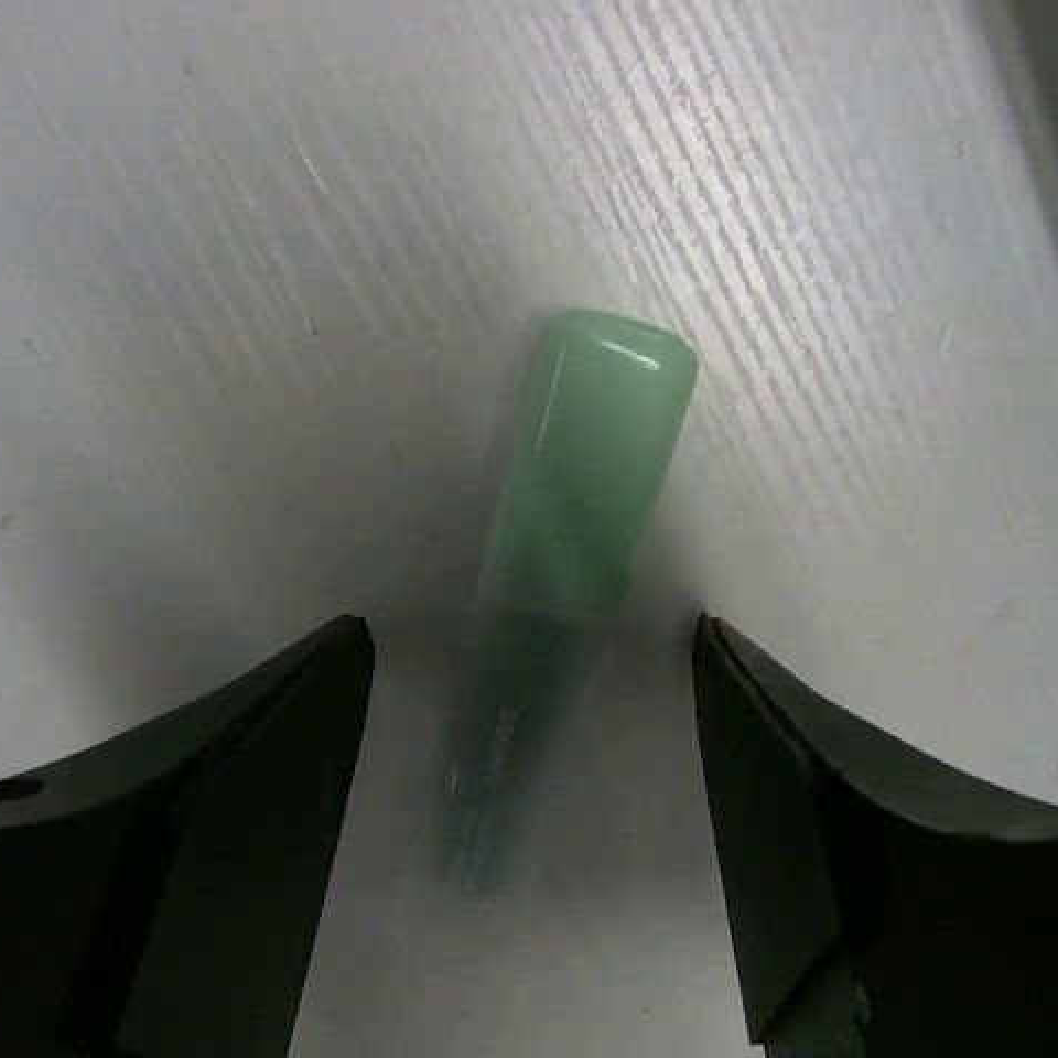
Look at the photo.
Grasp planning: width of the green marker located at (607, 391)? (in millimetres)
~22 mm.
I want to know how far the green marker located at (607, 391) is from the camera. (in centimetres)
~13 cm.
